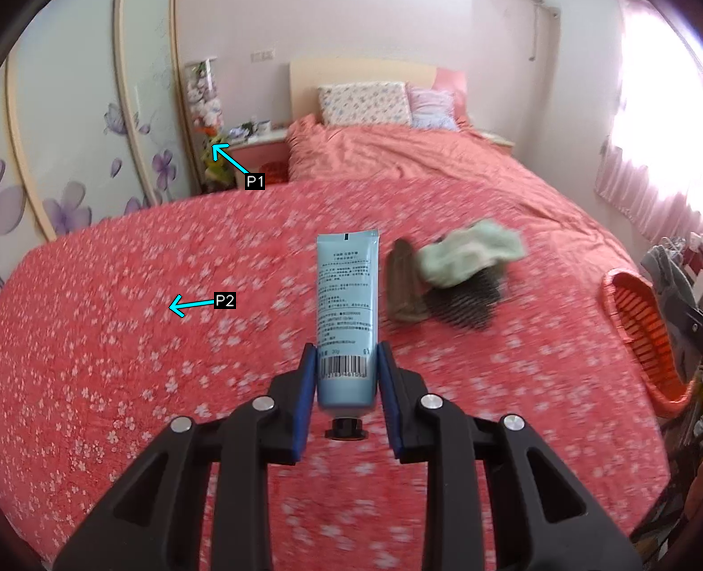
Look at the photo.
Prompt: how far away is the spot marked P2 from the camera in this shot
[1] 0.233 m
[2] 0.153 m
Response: [1] 0.233 m

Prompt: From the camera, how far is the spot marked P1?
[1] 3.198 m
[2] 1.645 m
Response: [2] 1.645 m

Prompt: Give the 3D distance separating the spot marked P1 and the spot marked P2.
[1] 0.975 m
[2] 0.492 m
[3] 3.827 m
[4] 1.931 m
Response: [4] 1.931 m

